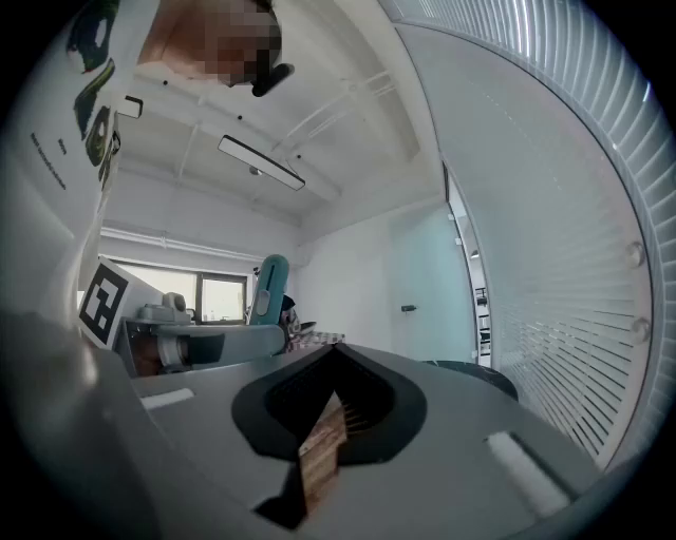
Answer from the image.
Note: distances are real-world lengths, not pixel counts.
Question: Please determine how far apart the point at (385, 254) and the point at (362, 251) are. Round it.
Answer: 0.4 m

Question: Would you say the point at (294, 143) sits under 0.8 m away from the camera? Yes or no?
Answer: no

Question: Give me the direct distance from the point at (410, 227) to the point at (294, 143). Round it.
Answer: 2.2 m

